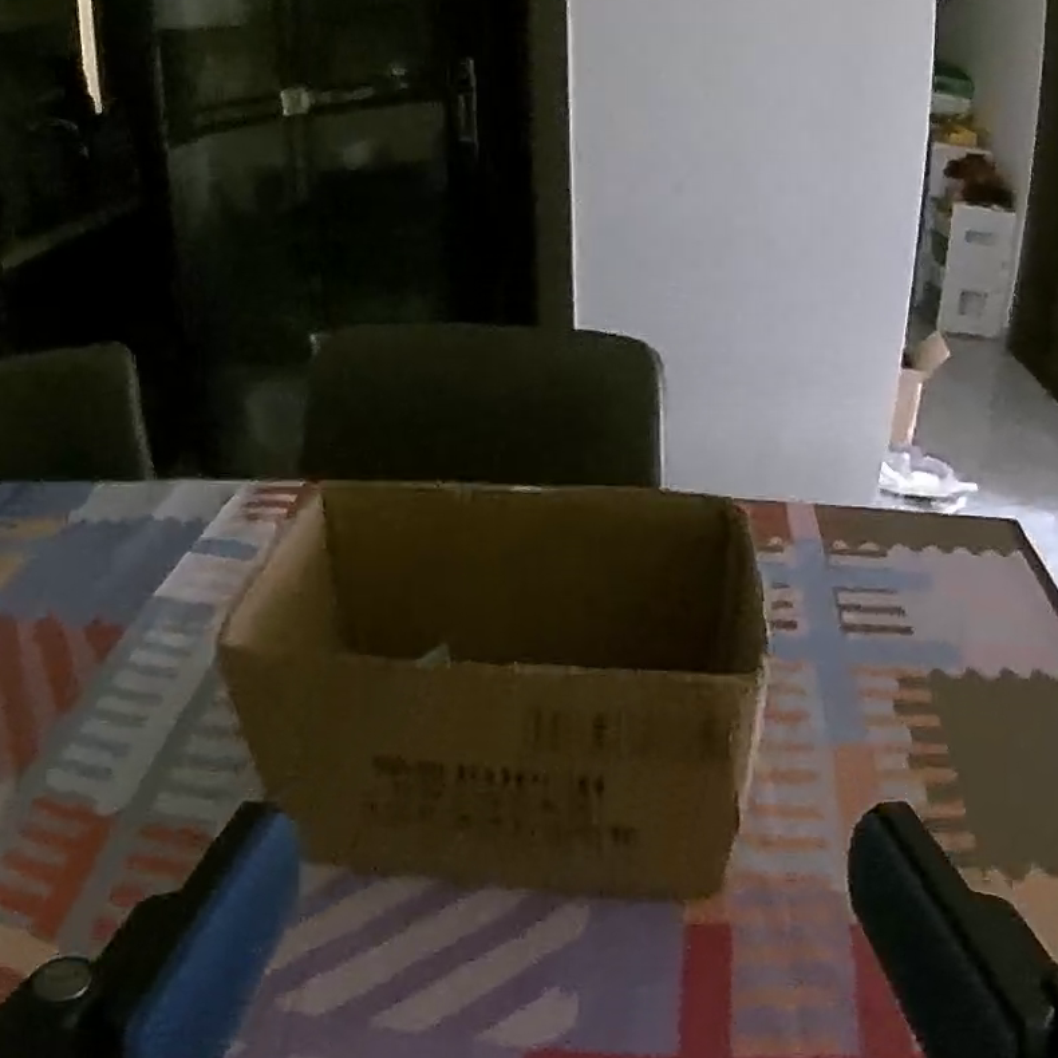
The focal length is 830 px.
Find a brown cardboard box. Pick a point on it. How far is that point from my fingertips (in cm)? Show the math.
Where the fingertips would meet: at (581, 808), depth ≈ 12.9 cm
Brown cardboard box: at (469, 683), depth ≈ 31.7 cm
Ahead = object depth − fingertip depth = 31.7 − 12.9 = 18.8 cm
Right of the fingertips ≈ -4.2 cm
Down from the fingertips ≈ 0.3 cm
Straight-line distance = √(ahead² + right² + down²) = √(18.8² + (-4.2)² + 0.3²) = 19.3 cm
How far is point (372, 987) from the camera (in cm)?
35.5
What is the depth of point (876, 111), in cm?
113.3
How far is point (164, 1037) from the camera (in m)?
0.070
